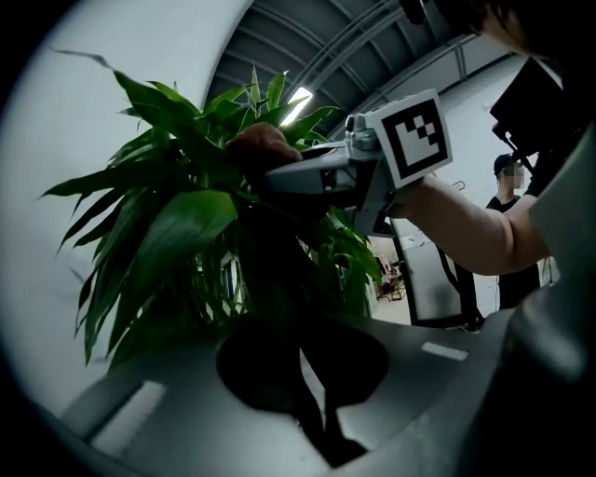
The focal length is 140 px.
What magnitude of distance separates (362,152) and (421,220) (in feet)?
0.344

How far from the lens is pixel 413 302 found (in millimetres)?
1686

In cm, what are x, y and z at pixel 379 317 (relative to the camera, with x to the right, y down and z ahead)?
(182.3, 180.5, 263.1)

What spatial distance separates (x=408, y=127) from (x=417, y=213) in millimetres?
94

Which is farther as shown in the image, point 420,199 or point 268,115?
point 268,115

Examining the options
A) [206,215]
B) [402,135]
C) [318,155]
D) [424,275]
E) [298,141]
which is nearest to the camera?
[402,135]

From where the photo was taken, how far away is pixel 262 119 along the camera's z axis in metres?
0.184

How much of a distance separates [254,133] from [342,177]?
0.097 metres

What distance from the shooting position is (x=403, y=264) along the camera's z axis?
1863mm

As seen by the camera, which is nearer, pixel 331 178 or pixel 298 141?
pixel 331 178

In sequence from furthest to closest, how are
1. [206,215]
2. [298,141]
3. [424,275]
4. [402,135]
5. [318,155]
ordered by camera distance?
1. [424,275]
2. [298,141]
3. [318,155]
4. [206,215]
5. [402,135]

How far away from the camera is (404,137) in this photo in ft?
0.241

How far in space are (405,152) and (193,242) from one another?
6.77 inches

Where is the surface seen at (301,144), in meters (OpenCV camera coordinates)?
(0.008, -0.216, 0.296)

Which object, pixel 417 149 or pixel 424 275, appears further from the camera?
pixel 424 275

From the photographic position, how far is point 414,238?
1777mm

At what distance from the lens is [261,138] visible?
0.122 metres

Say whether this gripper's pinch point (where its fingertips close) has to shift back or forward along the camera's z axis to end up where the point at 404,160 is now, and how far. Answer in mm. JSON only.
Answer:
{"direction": "back", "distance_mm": 26}

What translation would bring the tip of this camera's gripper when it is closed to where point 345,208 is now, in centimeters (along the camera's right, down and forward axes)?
(4.8, -8.7, 4.8)

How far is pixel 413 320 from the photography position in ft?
5.359

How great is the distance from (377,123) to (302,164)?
0.075m

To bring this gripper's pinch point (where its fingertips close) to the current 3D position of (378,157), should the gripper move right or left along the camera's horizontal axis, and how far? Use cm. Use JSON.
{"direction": "right", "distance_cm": 5.4}

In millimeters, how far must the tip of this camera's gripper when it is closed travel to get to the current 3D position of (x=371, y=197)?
104

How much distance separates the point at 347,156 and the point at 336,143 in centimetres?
6.5

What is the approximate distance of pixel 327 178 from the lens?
0.415 feet

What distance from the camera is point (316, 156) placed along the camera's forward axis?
0.166 metres

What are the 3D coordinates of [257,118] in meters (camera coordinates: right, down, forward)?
(-0.064, -0.186, 0.179)
